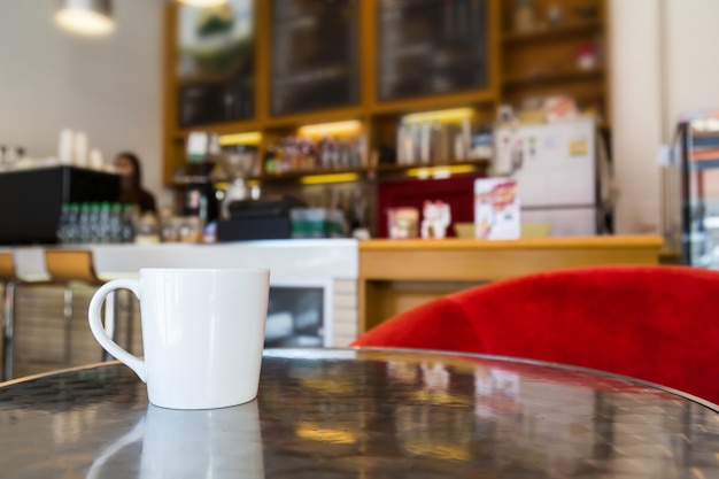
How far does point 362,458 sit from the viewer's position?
338 millimetres

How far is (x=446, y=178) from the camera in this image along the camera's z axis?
4238 millimetres

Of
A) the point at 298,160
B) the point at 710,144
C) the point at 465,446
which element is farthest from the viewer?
the point at 298,160

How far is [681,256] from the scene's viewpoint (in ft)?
7.91

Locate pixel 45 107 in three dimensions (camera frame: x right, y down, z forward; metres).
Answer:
(-2.40, -1.01, 4.39)

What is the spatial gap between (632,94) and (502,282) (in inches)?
136

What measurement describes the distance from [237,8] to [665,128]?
3.69m

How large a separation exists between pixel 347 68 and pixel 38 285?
2774 mm

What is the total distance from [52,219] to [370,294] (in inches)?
83.3

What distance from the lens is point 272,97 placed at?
4988mm

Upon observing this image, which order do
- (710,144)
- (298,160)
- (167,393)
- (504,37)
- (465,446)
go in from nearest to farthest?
(465,446) → (167,393) → (710,144) → (504,37) → (298,160)

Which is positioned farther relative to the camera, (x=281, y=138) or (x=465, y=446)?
(x=281, y=138)

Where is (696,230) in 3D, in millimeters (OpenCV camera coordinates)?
(1347, -37, 2295)

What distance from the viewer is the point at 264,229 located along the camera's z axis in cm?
259

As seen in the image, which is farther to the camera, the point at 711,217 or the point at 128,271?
the point at 128,271

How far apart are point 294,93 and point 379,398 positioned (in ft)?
15.2

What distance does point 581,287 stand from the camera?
96 cm

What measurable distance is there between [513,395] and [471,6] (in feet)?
13.6

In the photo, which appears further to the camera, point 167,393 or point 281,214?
point 281,214

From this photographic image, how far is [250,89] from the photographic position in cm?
512

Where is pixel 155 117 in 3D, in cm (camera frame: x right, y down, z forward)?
(-194, -116, 546)

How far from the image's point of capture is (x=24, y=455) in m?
0.34

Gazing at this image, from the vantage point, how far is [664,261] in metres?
2.81
